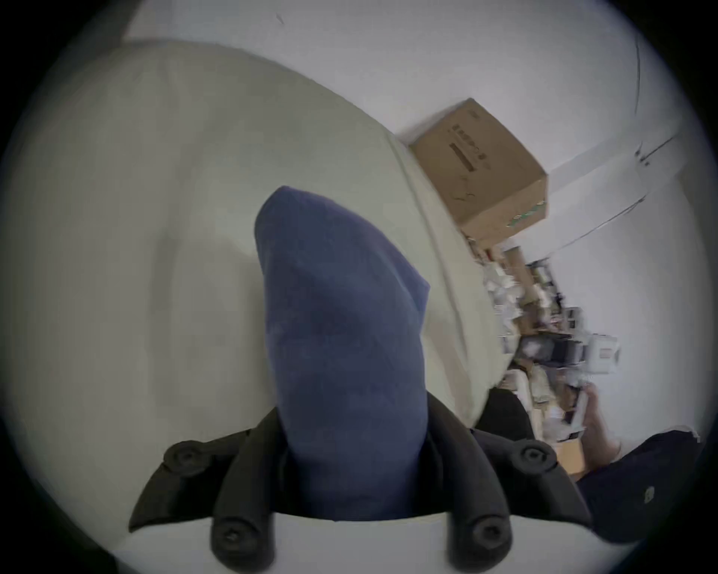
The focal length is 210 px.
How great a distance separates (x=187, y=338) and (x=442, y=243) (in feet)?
2.011

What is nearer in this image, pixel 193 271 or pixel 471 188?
pixel 193 271

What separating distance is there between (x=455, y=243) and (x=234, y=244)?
71.9cm

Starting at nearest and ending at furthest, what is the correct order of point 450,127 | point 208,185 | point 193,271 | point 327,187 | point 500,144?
point 193,271
point 208,185
point 327,187
point 500,144
point 450,127

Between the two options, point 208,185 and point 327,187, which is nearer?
point 208,185

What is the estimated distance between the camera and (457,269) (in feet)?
1.943

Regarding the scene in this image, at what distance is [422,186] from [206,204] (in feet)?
2.541

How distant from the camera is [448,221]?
0.801 meters

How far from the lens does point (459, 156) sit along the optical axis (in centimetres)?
85.6

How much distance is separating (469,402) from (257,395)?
1.264 feet

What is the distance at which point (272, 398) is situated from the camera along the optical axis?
14.9 cm

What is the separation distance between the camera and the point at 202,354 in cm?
12.7

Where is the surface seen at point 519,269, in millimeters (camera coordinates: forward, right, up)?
(1548, 1427, 162)

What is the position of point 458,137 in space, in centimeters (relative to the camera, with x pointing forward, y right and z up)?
(84.6, 51.4, 78.5)

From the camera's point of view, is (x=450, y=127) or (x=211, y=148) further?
(x=450, y=127)

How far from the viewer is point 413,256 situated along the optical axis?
1.334ft

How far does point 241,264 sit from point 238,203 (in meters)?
0.076

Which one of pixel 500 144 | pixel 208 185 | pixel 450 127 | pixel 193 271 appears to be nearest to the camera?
pixel 193 271

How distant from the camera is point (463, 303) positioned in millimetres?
505

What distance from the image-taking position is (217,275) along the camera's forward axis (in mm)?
158

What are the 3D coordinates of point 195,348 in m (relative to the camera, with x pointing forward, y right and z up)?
(0.124, -0.123, -0.046)

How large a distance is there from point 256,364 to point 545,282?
3.111 metres

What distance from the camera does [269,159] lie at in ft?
0.832
